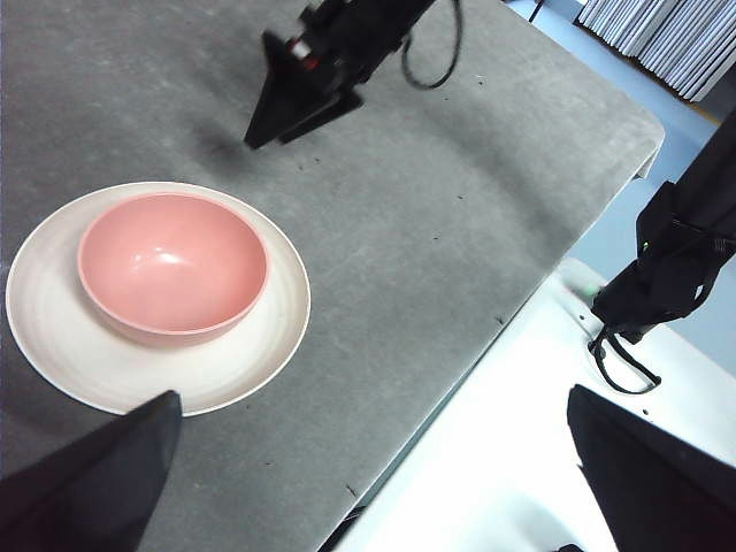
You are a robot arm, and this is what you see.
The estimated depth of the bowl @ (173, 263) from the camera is 41.2 centimetres.
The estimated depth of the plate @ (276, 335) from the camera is 40.1 centimetres.
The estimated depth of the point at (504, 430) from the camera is 43.3 centimetres.
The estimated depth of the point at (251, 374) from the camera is 37.7 centimetres.
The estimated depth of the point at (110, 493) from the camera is 9.5 centimetres.
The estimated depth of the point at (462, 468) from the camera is 40.1 centimetres.
